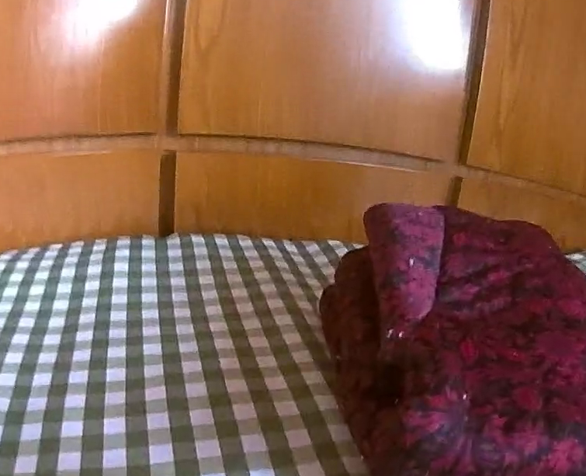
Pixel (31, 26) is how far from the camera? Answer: roughly 422 mm
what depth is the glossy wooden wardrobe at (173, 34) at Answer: roughly 472 mm
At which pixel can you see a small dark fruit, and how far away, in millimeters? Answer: I don't see the small dark fruit anywhere in the frame.
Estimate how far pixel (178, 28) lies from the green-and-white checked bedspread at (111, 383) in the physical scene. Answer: roughly 369 mm
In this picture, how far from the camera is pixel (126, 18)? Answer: roughly 449 mm
